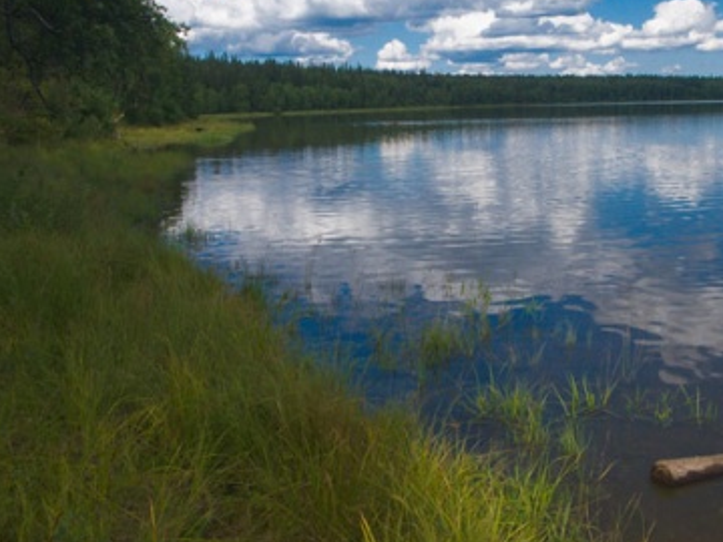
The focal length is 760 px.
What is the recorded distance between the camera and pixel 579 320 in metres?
16.2

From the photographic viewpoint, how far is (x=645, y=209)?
3076cm

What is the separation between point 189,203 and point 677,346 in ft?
88.5

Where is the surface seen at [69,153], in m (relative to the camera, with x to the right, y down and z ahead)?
(-13.45, -5.59, 37.21)

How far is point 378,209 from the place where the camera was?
33612 mm

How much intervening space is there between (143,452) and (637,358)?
951 centimetres

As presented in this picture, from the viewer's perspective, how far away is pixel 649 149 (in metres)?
60.3

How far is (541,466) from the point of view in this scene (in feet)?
30.8

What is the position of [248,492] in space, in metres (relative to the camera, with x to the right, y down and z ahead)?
(-0.92, 1.86, 6.76)

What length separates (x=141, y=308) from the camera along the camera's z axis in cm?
1185

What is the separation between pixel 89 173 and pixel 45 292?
24.0 meters

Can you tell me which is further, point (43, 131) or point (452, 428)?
point (43, 131)

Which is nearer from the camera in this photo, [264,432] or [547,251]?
[264,432]

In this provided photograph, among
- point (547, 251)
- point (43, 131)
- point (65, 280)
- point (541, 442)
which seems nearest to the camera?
point (541, 442)

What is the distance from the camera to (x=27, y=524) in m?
5.42

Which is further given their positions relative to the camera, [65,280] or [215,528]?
[65,280]

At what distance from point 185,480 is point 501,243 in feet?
64.5

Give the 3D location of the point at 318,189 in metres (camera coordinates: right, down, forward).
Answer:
(-2.20, -4.46, 41.49)

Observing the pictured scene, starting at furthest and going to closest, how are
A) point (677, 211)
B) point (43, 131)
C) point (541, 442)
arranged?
1. point (43, 131)
2. point (677, 211)
3. point (541, 442)

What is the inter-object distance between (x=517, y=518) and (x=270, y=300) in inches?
446

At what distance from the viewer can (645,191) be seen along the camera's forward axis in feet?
118

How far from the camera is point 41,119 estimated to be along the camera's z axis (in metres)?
38.0

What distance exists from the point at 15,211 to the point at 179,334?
28.8 feet
